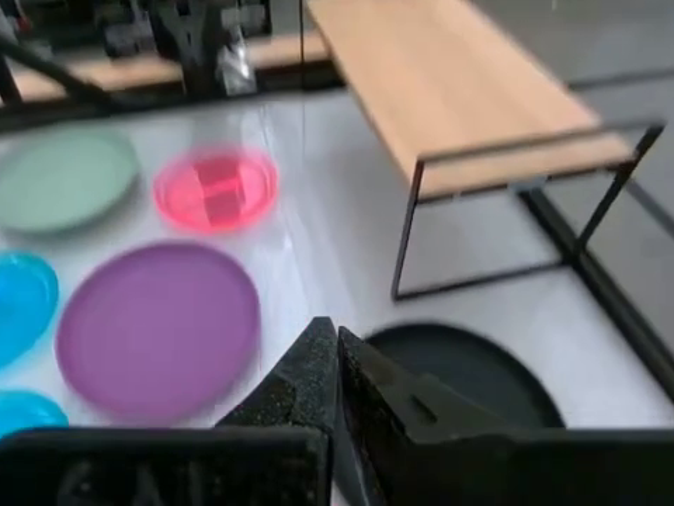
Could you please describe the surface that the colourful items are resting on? They are resting on a smooth, white or pale grey tabletop.
Before grasping the black plate at (472, 375), should you move the gripper right? Write 1 for yes and 0 for no. 1
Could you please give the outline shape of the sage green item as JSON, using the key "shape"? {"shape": "round"}
With 5 inches more along my pointing direction, would I still be short of the black plate at (472, 375)? Write 1 for yes and 0 for no. 1
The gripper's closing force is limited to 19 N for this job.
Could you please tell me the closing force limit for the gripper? 19 N
In this camera frame, is the black plate at (472, 375) above or below where the gripper is pointing, i.e. should it move up or down? The answer is down.
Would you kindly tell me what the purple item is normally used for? Serving or holding food
